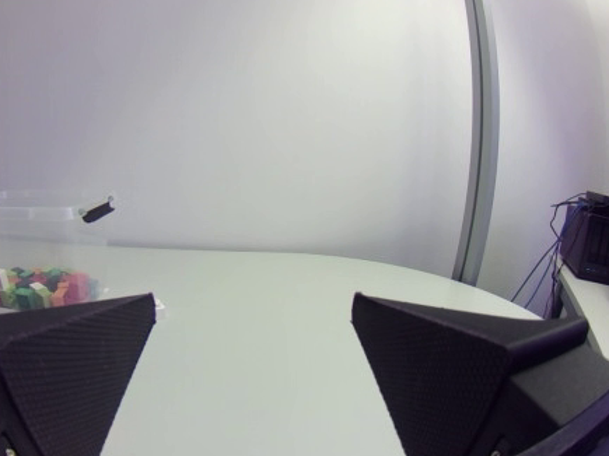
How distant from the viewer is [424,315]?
70 mm

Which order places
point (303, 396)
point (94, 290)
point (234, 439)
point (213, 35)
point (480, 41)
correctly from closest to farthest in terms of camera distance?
point (234, 439), point (303, 396), point (94, 290), point (480, 41), point (213, 35)

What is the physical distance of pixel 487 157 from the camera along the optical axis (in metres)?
0.612

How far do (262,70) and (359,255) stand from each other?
554mm

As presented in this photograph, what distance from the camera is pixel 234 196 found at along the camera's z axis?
0.776m

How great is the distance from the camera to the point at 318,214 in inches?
32.76

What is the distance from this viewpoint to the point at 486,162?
61.9 centimetres

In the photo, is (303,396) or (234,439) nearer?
(234,439)

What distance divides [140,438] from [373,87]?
2.840ft

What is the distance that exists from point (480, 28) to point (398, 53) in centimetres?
27.0

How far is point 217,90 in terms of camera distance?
27.62 inches

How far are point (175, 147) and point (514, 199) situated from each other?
110.0cm

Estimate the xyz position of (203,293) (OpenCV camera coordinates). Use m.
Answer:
(-0.176, 0.117, 0.537)

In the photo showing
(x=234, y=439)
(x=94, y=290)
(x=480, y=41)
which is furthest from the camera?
(x=480, y=41)

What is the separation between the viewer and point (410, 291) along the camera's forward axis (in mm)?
619

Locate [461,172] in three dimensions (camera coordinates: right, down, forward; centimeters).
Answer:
(49.2, -16.5, 89.6)

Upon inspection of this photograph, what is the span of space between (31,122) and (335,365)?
36.75 inches

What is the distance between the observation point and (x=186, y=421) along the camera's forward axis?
25.3 cm

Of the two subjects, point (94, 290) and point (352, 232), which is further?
point (352, 232)

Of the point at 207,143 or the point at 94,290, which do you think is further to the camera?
the point at 207,143

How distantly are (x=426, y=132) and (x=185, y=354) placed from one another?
2.682 ft

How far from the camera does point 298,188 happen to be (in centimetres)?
80.5

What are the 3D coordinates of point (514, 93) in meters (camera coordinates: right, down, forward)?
(0.759, -0.455, 0.868)
